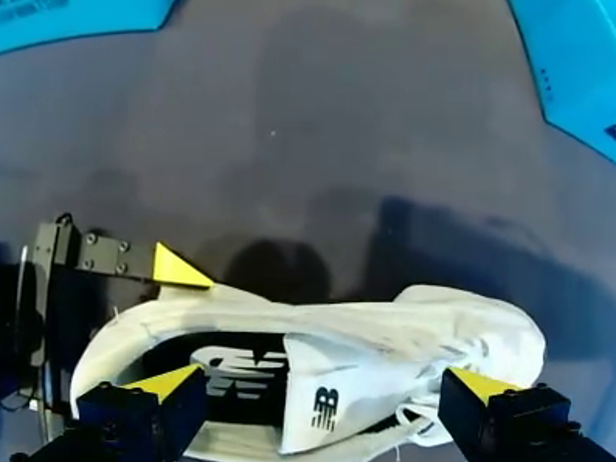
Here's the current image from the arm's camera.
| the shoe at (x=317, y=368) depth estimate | 11 centimeters. |
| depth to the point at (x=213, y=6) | 24 centimeters. |
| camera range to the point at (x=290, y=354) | 12 centimeters. |
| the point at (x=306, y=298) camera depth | 22 centimeters. |
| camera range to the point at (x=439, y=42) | 28 centimeters. |
